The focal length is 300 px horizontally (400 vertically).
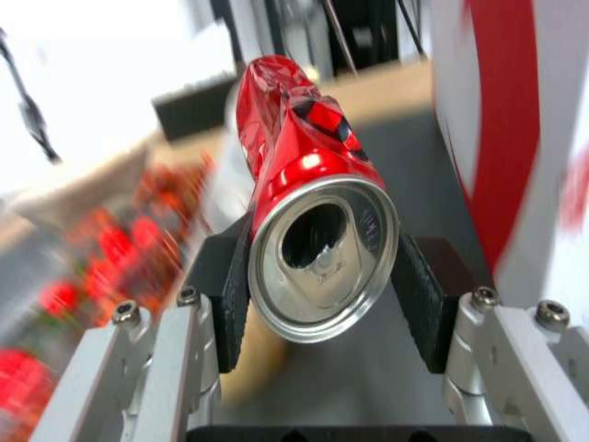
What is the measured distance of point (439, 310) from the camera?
8.7cm

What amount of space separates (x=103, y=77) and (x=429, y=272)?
0.884 m

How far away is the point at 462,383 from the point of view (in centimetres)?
8.7

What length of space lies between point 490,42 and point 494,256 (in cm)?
9.1

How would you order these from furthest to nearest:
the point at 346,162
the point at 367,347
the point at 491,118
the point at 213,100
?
the point at 213,100, the point at 367,347, the point at 491,118, the point at 346,162

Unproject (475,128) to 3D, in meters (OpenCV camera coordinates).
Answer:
(0.117, -0.045, 0.191)

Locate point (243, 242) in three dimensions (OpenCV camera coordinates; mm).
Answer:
(-18, 5, 103)

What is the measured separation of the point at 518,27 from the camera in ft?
0.399

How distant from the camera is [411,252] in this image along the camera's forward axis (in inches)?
4.08

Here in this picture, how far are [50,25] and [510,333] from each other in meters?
0.985

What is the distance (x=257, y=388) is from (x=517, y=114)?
0.602 ft

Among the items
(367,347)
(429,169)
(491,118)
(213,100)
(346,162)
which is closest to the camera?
(346,162)

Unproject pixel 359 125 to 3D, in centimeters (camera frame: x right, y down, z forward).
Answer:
(10.5, -11.9, 49.1)

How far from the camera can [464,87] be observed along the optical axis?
20.7cm

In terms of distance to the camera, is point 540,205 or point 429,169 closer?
point 540,205

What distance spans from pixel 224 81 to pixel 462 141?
0.484 meters

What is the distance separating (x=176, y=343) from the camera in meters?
0.068

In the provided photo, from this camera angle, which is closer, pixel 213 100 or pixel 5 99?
pixel 213 100

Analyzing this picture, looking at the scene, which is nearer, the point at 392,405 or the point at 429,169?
the point at 392,405

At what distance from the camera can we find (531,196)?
4.96 inches

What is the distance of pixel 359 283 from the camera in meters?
0.120

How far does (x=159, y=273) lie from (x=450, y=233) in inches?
10.73

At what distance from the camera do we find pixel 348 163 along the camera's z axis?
9.9 cm
